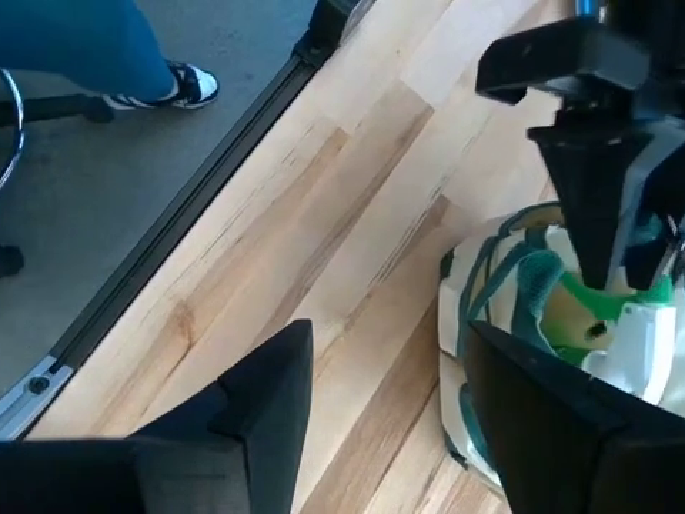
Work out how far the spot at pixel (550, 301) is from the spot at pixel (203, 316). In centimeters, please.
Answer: ~23.1 cm.
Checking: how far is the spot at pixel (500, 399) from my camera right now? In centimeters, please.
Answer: ~8.5 cm.
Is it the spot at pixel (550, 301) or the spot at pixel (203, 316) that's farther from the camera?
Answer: The spot at pixel (203, 316).
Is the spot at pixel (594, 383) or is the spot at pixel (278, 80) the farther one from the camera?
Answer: The spot at pixel (278, 80).
